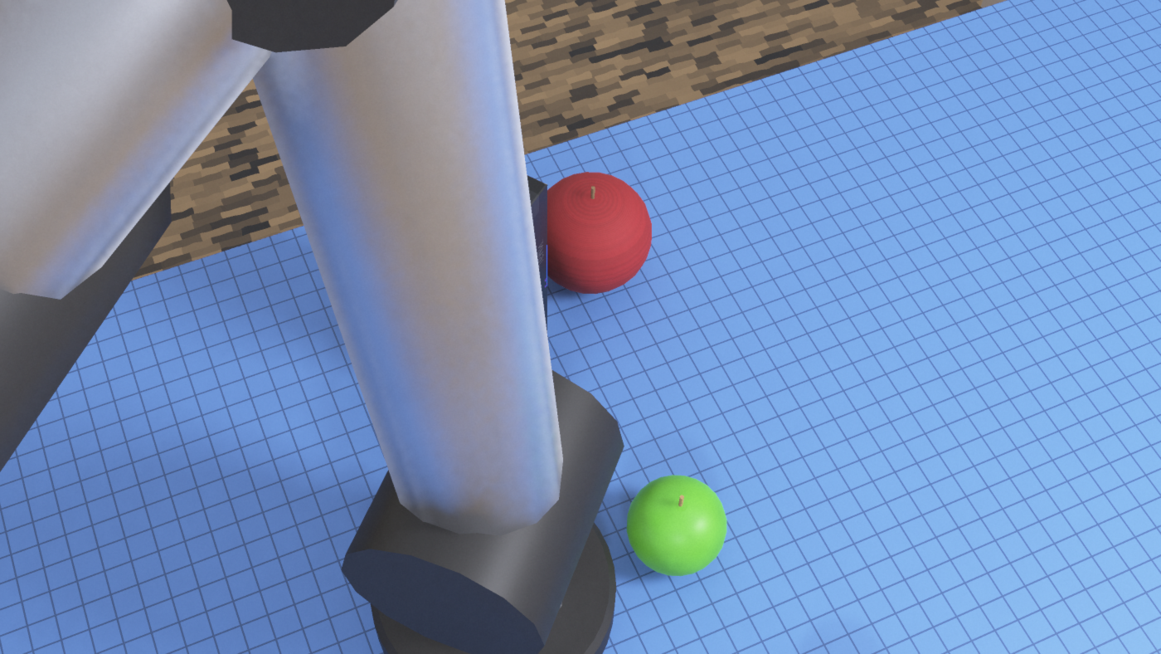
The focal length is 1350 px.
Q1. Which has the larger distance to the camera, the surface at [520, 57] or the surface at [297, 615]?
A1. the surface at [520, 57]

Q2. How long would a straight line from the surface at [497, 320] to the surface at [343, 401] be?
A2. roughly 0.399 m

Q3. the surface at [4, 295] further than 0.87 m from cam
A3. no

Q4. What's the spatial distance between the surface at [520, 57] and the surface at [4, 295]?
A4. roughly 1.991 m

